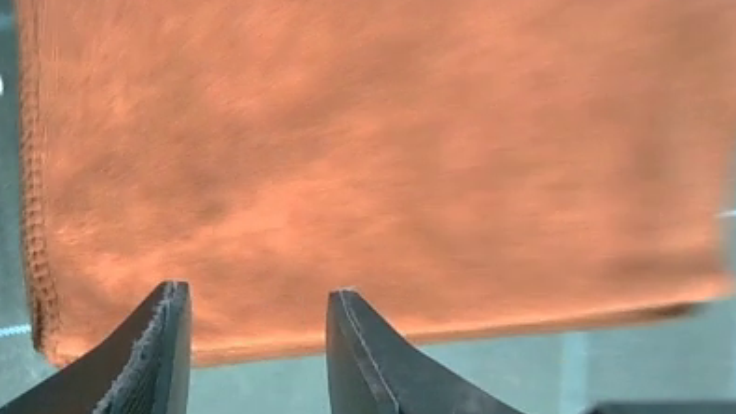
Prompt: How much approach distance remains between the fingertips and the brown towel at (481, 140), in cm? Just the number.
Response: 12.1

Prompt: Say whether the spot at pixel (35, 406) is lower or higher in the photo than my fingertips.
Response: lower

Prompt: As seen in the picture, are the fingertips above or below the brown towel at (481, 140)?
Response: below

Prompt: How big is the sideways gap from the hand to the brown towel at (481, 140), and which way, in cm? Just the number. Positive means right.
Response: 8.5

